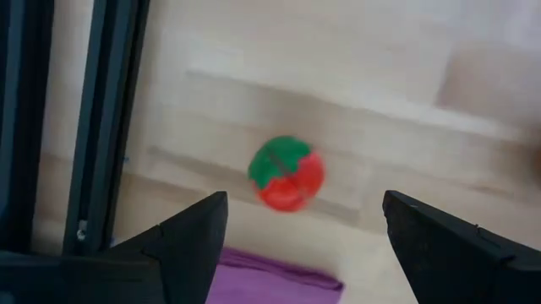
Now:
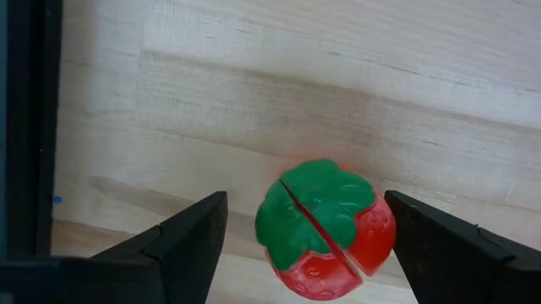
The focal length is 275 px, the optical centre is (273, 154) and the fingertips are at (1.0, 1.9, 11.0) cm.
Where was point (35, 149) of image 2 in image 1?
[120, 126]
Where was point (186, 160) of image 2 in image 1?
[207, 136]
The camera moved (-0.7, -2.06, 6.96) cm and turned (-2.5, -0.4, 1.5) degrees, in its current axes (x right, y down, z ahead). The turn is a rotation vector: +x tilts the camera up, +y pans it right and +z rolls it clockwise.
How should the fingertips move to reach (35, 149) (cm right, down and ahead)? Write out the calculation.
Match in image 1: (120, 126)
Lens distortion: small
Corrected for the turn = (120, 126) rotated by (2.5, 0.4, -1.5) degrees = (121, 118)
Parallax in x = 121 - 35 = 86 px
Pixels from centre = 121 - 273 = -152 px
Depth = (focal length · move right - pixels from centre · move ahead) / parallax = (275 · (-0.7) - (-152) · 6.96) / 86 = (-192.5 - (-1057.92)) / 86 = 865.42 / 86 = 10.1 cm
Right of the camera ≈ -8.9 cm
Down from the camera ≈ -0.2 cm
Offset = (right, down, depth) - fingertips = (-8.9, -0.2, 10.1) - (1.0, 1.9, 11.0) = (-9.9, -2.1, -0.9) cm
Between the fingers? no
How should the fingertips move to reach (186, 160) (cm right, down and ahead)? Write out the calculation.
Match in image 1: (207, 136)
Lens distortion: small
Corrected for the turn = (207, 136) rotated by (2.5, 0.4, -1.5) degrees = (208, 126)
Parallax in y = 126 - 160 = -34 px
Pixels from centre = 126 - 154 = -28 px
Depth = (focal length · move down - pixels from centre · move ahead) / parallax = (275 · (-2.06) - (-28) · 6.96) / (-34) = (-566.5 - (-194.88)) / (-34) = -371.62 / (-34) = 10.9 cm
Right of the camera = (x - centre x) · depth / focal length = (186 - 273) · 10.9 / 275 = -3.4 cm
Down from the camera = (y - centre y) · depth / focal length = (160 - 154) · 10.9 / 275 = 0.2 cm
Offset = (right, down, depth) - fingertips = (-3.4, 0.2, 10.9) - (1.0, 1.9, 11.0) = (-4.4, -1.7, -0.1) cm
Between the fingers? maybe
